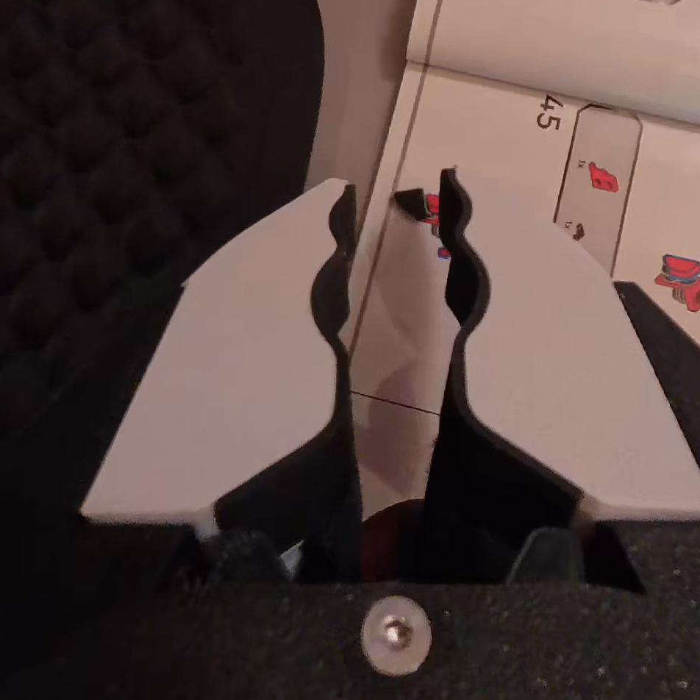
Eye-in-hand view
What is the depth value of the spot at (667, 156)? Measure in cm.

14.5 cm, roughly.

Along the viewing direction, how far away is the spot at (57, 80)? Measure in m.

Looks like 0.150 m.

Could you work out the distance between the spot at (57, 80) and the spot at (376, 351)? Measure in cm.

About 10.9 cm, straight-line.

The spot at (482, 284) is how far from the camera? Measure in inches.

Estimated at 3.6 in.

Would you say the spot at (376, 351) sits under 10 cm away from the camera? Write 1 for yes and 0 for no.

0

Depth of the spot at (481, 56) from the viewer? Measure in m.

Looks like 0.145 m.

